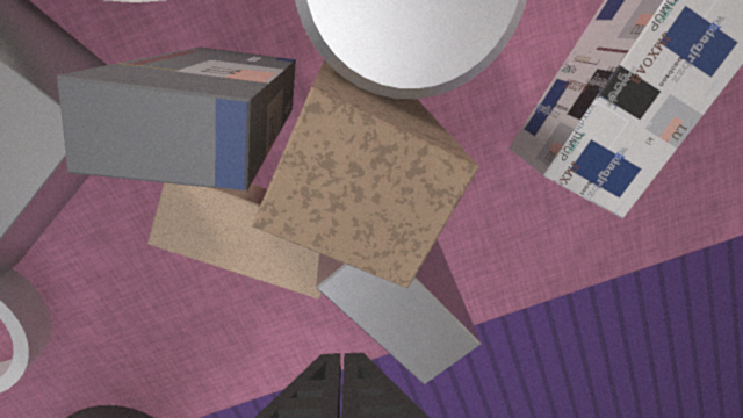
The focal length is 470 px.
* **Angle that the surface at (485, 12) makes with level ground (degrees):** 0
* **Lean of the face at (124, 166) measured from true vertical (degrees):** 90
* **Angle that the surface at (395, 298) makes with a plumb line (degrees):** 90
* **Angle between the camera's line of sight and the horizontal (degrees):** 68
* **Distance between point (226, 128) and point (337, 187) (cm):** 3.5
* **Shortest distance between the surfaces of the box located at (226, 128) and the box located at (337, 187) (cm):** 0.5
